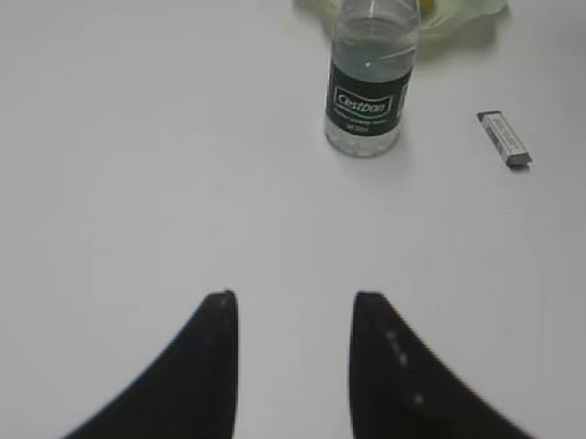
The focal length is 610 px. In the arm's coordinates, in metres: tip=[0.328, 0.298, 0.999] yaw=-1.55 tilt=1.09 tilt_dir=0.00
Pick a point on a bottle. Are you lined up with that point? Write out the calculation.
Bottle: pixel (373, 59)
Spot straight below the gripper: below the picture
Offset right in the picture ≈ 0.064 m
Offset up in the picture ≈ 0.274 m
Picture right, in the arm's axes = (cos(yaw), sin(yaw)) = (cos(-1.55), sin(-1.55)) = (0.021, -1.000)
Picture up, in the arm's axes = (-sin(yaw), cos(yaw)) = (1.000, 0.021)
Move = offset right × picture right + offset up × picture up = 0.064 × (0.021, -1.000) + 0.274 × (1.000, 0.021) = (0.275, -0.058) m
New position = tip + move = (0.328, 0.298) + (0.275, -0.058) = (0.603, 0.240) m
Distance to move = √(0.275² + (-0.058)²) = 0.281 m
Lined up (within 0.02 m)? 0.281 ≥ 0.02, so no
